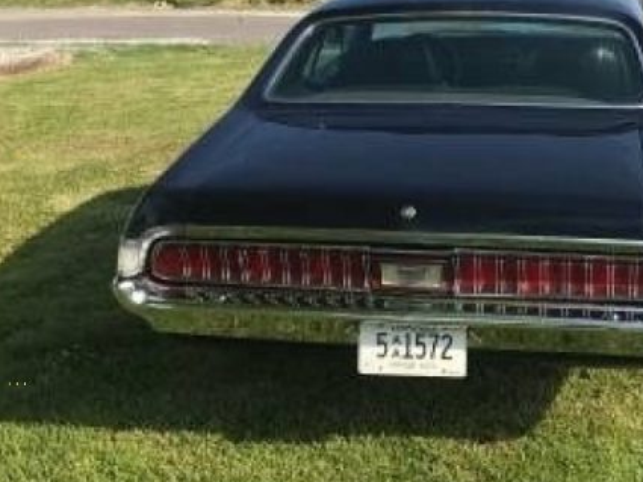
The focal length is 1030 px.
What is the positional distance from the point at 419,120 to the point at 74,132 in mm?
5448

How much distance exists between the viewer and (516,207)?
2.95 metres

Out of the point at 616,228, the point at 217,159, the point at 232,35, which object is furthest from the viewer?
the point at 232,35

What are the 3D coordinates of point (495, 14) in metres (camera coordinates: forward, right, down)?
(4.01, 0.69, -0.90)

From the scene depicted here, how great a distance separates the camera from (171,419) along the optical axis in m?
3.66

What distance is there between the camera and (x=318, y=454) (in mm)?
3401

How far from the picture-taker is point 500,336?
3.05 meters

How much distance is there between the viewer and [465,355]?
3.08m

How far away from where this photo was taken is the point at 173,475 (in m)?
3.31

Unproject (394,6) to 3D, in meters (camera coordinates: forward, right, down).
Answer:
(4.16, 0.30, -0.96)

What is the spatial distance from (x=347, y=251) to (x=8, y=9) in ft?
82.0

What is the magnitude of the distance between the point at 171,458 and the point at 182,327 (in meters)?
0.43

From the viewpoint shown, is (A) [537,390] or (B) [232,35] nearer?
(A) [537,390]

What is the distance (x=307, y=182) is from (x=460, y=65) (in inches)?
45.4

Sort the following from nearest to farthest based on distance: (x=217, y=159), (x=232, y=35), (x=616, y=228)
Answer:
(x=616, y=228) → (x=217, y=159) → (x=232, y=35)

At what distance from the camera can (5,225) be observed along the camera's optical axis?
5.96 m

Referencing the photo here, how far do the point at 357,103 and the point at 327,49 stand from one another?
44 centimetres

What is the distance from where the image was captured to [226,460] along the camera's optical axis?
3.39m

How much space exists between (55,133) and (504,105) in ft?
18.2

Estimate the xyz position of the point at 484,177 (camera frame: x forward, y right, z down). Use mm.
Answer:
(3097, 496, -193)

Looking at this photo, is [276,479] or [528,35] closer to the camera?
[276,479]

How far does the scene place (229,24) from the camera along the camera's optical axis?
1916cm
